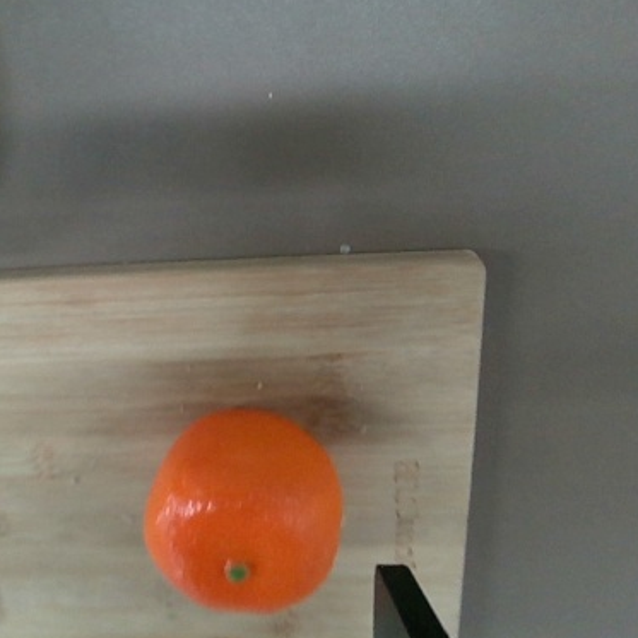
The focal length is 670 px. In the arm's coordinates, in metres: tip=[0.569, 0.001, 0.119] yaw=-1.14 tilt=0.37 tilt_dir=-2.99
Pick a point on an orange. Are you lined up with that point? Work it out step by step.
Orange: at (245, 500)
Where the gripper would land: (223, 370)
Gap right in the picture: about 0.012 m
Gap up in the picture: about -0.019 m
Picture right, in the arm's axes = (cos(yaw), sin(yaw)) = (cos(-1.14), sin(-1.14)) = (0.418, -0.909)
Picture up, in the arm's axes = (-sin(yaw), cos(yaw)) = (0.909, 0.418)
Move = gap right * picture right + gap up * picture up = 0.012 * (0.418, -0.909) + (-0.019) * (0.909, 0.418) = (-0.012, -0.019) m
Target = tip + move = (0.569, 0.001) + (-0.012, -0.019) = (0.557, -0.018) m
Distance to move = sqrt((-0.012)^2 + (-0.019)^2) = 0.022 m
Lined up (within 0.02 m)? 0.022 >= 0.02, so no
